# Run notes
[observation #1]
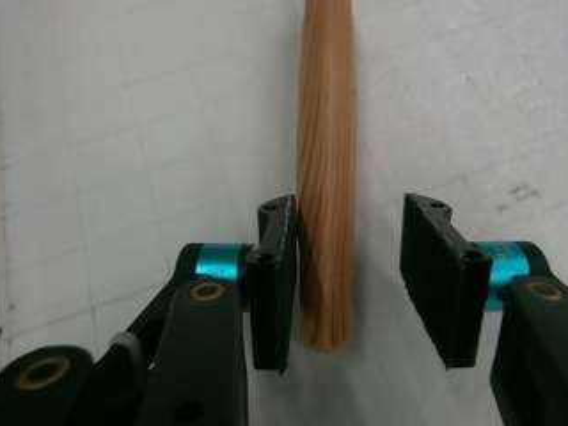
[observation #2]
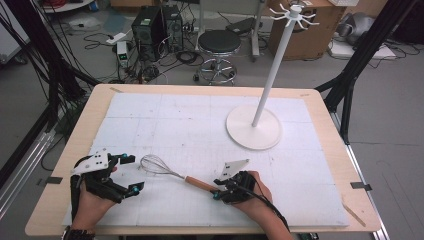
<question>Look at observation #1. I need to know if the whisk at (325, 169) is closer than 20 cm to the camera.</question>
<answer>Yes</answer>
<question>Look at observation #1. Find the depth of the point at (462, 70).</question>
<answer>13.8 cm</answer>
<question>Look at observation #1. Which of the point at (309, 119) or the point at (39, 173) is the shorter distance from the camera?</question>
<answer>The point at (309, 119)</answer>
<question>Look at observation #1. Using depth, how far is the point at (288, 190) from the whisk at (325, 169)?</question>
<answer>2.9 cm</answer>
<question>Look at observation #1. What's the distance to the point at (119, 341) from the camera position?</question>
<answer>6.5 cm</answer>
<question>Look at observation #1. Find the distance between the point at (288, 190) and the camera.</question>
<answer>12.3 cm</answer>
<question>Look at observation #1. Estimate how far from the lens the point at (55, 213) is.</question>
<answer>12.7 cm</answer>
